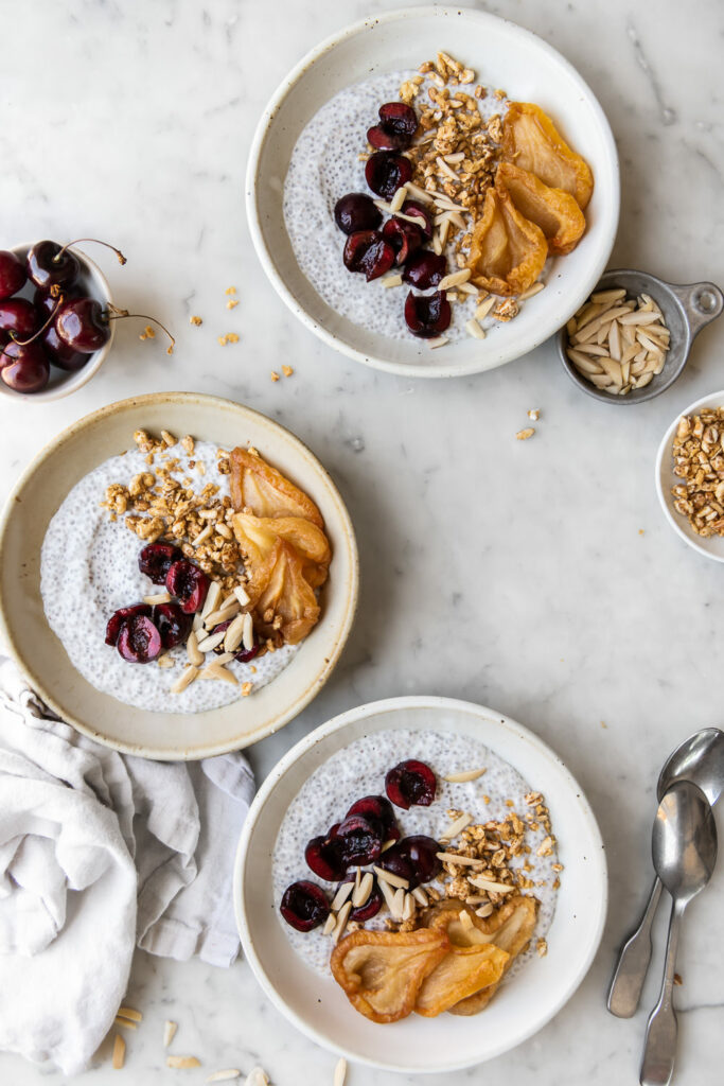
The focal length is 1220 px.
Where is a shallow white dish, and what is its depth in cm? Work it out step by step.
Location: (494, 70)
Edges: (400, 11), (474, 372)
Size in the image = sqrt((474 - 400)**2 + (372 - 11)**2) = 369 px
True size ~ 19.2 cm
Depth = focal length * true size / size in the image = 1220 * 19.2 / 369 = 63.5 cm
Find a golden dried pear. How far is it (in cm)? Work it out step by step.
Location: (387, 968)
Edges: (342, 987), (448, 943)
Size in the image = sqrt((448 - 342)**2 + (987 - 943)**2) = 115 px
True size ~ 5.9 cm
Depth = focal length * true size / size in the image = 1220 * 5.9 / 115 = 62.6 cm
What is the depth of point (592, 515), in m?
0.673
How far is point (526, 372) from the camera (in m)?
0.672
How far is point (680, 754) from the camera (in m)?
0.667
